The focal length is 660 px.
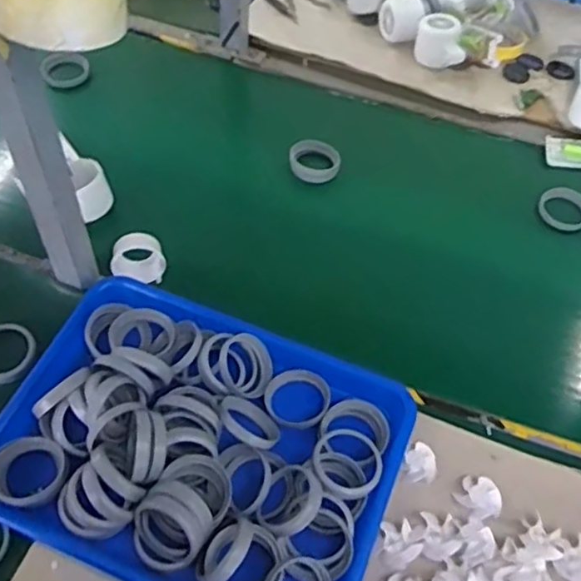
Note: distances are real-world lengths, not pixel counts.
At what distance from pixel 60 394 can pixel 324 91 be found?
1.859 ft

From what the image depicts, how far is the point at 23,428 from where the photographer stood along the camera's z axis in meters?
0.583

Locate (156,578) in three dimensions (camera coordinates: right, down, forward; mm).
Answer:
(-109, 235, 533)

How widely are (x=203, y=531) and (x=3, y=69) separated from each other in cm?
37.1

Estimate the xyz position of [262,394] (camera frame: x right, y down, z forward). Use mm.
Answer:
(-26, 98, 616)

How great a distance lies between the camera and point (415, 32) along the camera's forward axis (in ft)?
3.121

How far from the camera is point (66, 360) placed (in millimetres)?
629

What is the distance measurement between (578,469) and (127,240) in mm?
493

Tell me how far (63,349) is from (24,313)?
204 millimetres

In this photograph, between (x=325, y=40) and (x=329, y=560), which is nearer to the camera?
(x=329, y=560)

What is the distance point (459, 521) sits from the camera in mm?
564

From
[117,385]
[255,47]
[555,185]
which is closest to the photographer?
[117,385]

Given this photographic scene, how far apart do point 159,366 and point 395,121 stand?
486mm

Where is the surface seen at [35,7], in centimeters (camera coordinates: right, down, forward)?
(-14.5, -16.1, 37.4)

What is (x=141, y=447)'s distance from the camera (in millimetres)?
533

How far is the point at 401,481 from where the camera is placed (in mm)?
587

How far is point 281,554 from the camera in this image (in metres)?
0.524

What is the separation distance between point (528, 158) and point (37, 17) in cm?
66.7

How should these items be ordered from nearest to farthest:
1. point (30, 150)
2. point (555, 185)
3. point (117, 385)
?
point (30, 150)
point (117, 385)
point (555, 185)

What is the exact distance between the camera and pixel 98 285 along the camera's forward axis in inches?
26.05

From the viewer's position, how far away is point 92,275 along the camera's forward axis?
671 mm

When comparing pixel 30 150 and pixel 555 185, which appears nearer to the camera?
pixel 30 150
